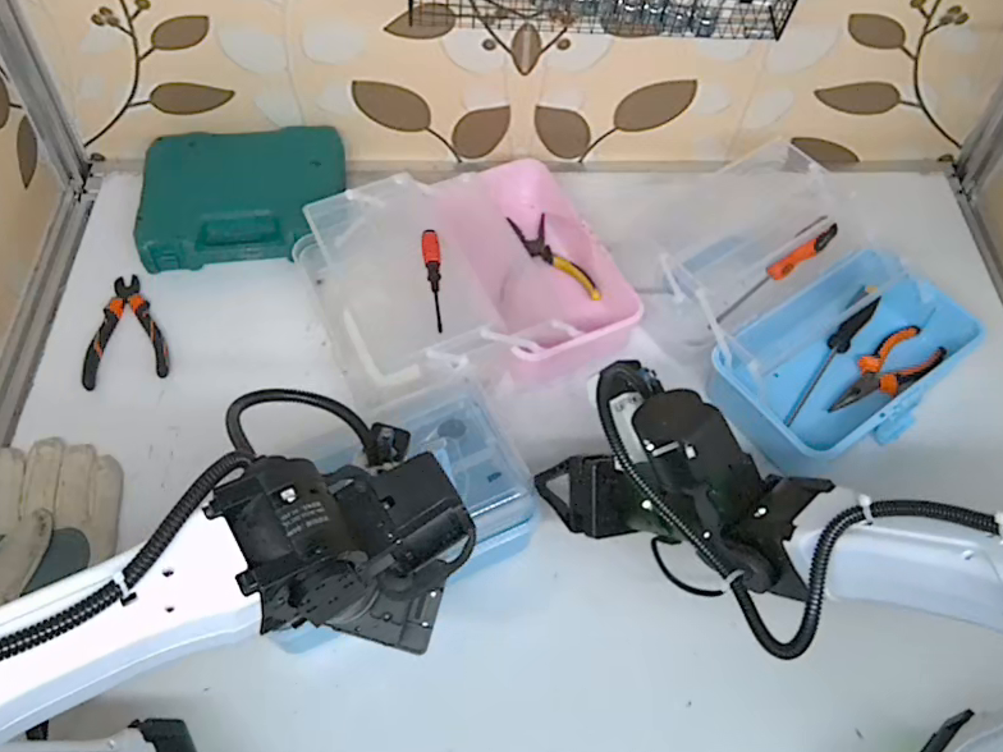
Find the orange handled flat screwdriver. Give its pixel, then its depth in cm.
(801, 255), 100.4 cm
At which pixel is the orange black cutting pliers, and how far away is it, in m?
(128, 296), 1.085 m
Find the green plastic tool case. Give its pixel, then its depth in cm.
(205, 195), 114.4 cm
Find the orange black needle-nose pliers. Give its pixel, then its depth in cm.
(869, 374), 101.3 cm
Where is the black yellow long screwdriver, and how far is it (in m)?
(839, 342), 1.041 m
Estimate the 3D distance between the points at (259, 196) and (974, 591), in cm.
86.0
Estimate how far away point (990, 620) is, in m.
0.519
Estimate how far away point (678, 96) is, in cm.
117.1
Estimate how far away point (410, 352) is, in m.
0.902
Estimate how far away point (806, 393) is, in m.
1.006
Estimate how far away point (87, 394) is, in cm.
101.1
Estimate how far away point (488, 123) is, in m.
1.216
